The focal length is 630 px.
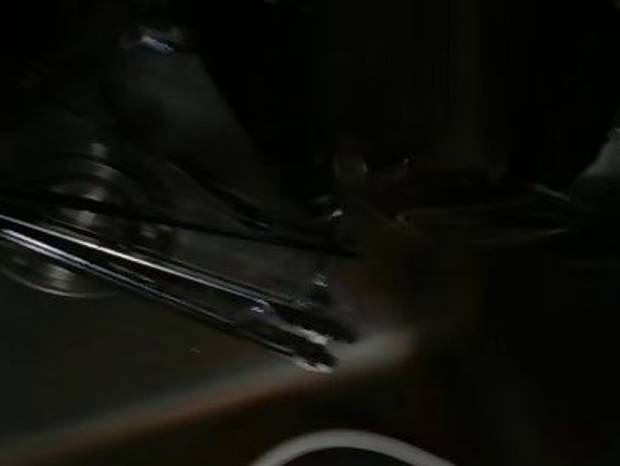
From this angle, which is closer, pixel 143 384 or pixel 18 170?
pixel 18 170

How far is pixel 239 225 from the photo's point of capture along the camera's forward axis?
15.72 inches

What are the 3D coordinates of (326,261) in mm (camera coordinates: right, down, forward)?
(11, 20, 421)

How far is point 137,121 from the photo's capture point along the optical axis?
1.169 feet

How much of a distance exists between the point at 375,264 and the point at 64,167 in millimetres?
200

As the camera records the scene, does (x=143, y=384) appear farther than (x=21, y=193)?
Yes

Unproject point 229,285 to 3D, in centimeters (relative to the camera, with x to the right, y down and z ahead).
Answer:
(-5.2, 3.4, 40.9)

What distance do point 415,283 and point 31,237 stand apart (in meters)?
0.242

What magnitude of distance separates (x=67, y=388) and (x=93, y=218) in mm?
129

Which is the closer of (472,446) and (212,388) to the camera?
(472,446)

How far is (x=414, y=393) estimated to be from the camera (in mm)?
416

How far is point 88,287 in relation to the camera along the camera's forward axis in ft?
1.308

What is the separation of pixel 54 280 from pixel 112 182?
0.075 meters

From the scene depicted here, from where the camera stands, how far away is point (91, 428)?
0.436 m

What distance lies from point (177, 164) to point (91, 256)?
0.078 meters

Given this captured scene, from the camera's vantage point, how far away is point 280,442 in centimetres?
41.5

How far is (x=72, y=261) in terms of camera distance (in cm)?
38.8

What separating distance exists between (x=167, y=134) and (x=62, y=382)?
0.188 metres

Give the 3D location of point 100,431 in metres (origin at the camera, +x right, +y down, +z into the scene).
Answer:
(-0.146, 0.139, 0.437)

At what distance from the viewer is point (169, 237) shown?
0.391 metres

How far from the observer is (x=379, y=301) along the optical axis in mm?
436
